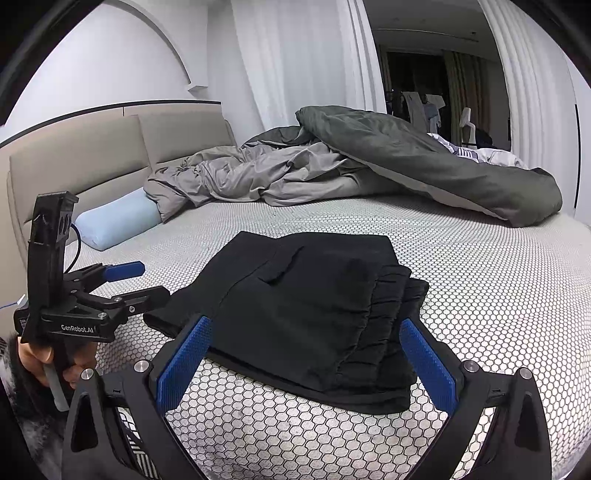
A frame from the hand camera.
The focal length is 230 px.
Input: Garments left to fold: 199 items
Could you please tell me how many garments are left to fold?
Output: There are 199 items left to fold.
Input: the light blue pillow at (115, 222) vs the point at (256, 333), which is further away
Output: The light blue pillow at (115, 222)
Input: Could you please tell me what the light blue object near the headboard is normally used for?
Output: A pillow is normally used to support the head while resting or sleeping.
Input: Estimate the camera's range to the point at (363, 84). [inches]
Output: 53.6in
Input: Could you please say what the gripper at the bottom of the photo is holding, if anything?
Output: Nothing, its jaws are open.
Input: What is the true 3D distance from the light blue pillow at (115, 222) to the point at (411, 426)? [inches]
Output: 40.2in
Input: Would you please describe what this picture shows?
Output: A folded black garment lies on a bed with a honeycomb-patterned cover, with a rumpled grey duvet and a light blue pillow behind it, while gripper jaws with blue pads are in the foreground and a hand holds another gripper device at the left.
